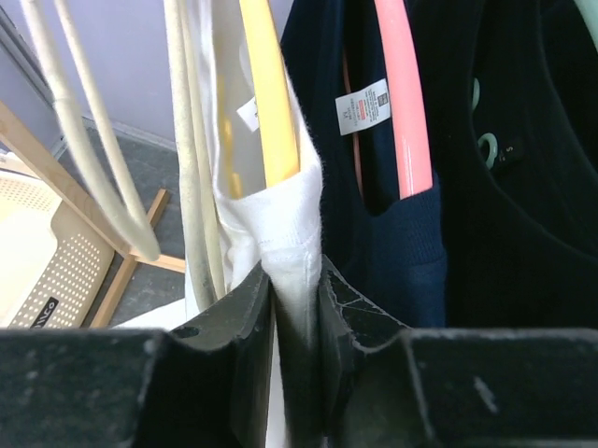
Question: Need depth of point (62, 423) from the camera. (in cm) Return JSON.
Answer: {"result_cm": 3.0}

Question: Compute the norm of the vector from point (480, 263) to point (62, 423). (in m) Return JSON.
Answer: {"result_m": 0.190}

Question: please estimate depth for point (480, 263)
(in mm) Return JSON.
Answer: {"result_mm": 184}

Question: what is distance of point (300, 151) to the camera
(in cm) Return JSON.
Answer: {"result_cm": 11.4}

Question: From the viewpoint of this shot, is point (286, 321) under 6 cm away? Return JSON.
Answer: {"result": false}

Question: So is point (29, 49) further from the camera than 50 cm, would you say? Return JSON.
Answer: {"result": true}

